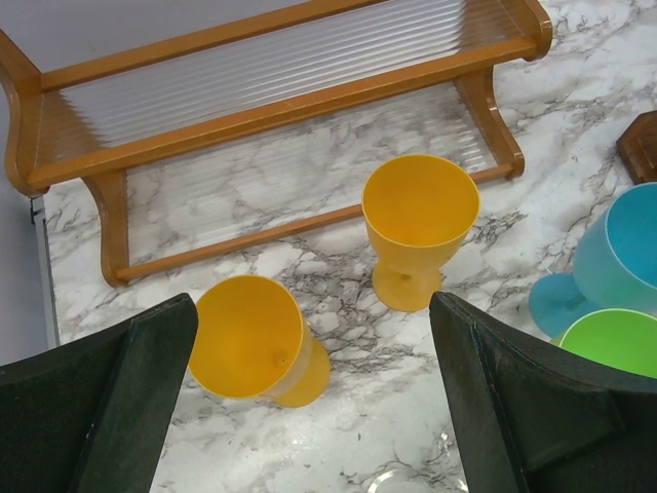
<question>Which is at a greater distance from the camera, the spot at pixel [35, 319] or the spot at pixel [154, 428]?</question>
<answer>the spot at pixel [35, 319]</answer>
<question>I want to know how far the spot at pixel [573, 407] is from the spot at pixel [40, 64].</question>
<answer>23.8 inches</answer>
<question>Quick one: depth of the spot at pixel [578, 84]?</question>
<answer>20.9 inches</answer>
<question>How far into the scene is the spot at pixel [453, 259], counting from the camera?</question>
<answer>17.6 inches</answer>
